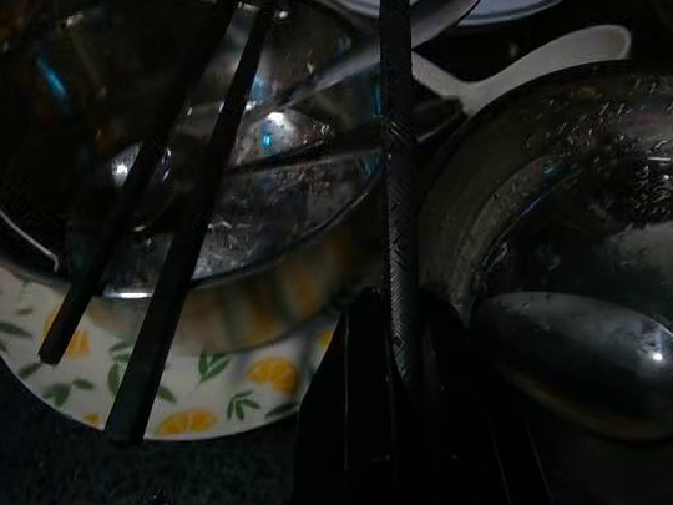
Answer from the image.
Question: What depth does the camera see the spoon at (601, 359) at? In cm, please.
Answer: around 15.9 centimeters

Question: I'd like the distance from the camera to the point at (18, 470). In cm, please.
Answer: around 17.2 centimeters

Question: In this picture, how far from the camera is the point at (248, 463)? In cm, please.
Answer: around 17.1 centimeters

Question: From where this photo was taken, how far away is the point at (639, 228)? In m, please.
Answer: around 0.165 meters

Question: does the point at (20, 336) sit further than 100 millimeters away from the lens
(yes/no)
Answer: yes

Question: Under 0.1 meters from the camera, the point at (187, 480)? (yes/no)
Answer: no

